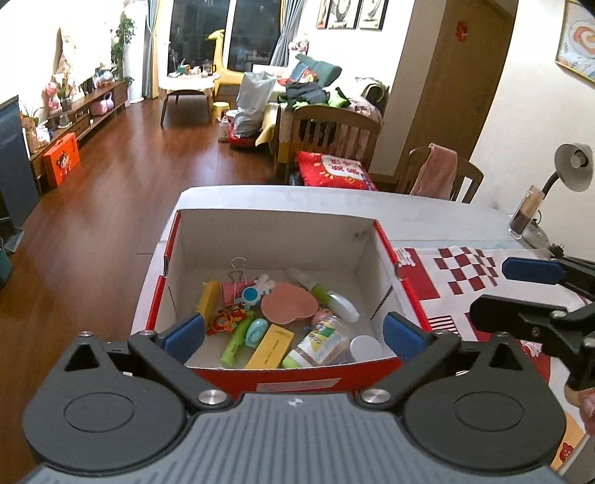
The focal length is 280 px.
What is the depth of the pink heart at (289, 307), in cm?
37.8
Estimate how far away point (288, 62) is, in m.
3.881
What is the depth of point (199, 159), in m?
2.222
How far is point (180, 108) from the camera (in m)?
3.287
